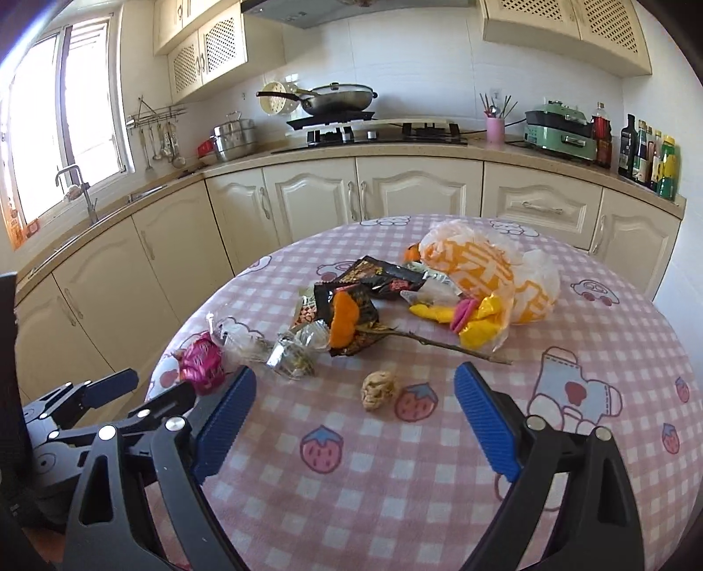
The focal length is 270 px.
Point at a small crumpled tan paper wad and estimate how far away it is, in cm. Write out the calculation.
Location: (379, 388)
Endpoints: (360, 391), (396, 391)
Apparent span = 396 − 360 = 36 px
True span ≈ 2.3 cm
Depth = focal length × true span / apparent span = 270 × 2.3 / 36 = 17.2 cm
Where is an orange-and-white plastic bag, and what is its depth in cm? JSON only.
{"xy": [492, 272], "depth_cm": 19.1}
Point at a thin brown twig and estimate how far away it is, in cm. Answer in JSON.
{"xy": [444, 345], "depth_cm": 19.0}
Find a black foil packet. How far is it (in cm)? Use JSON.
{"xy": [367, 308], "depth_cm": 21.4}
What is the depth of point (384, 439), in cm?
14.5
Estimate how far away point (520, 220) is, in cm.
70.0
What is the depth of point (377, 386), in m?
0.164
